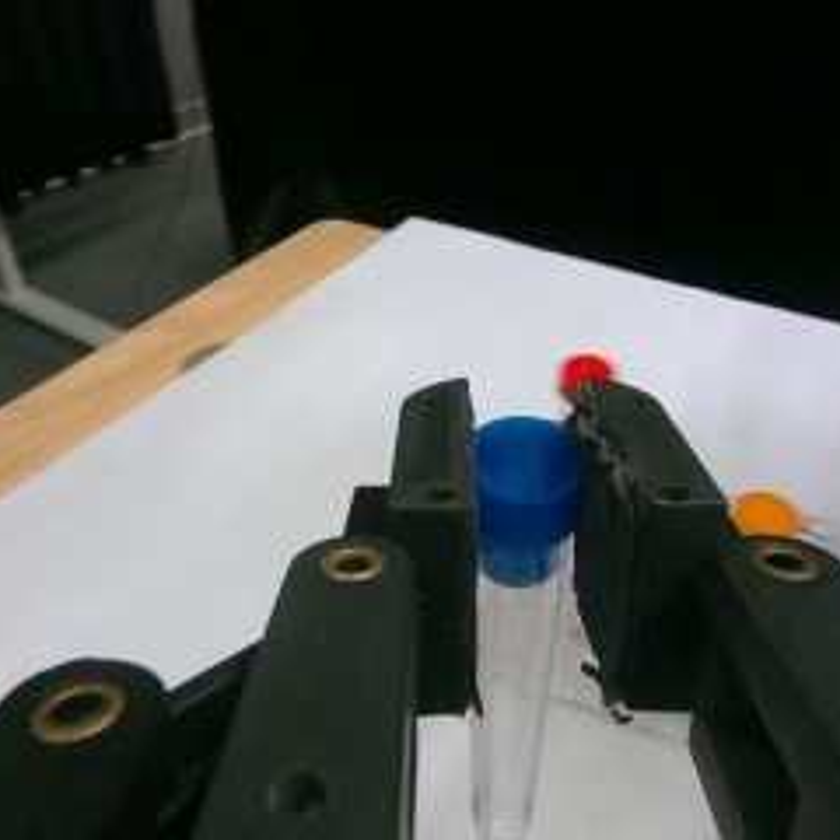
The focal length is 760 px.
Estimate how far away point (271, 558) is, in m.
0.376
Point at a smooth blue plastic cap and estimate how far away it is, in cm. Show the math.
Pixel: (526, 456)
Edge pixels: (528, 418), (528, 582)
Apparent size = 582 - 418 = 164 px
Physical size ≈ 2.1 cm
Distance = focal length · physical size / apparent size = 760 · 2.1 / 164 = 9.7 cm
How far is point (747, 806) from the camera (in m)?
0.062
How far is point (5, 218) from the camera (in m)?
2.145
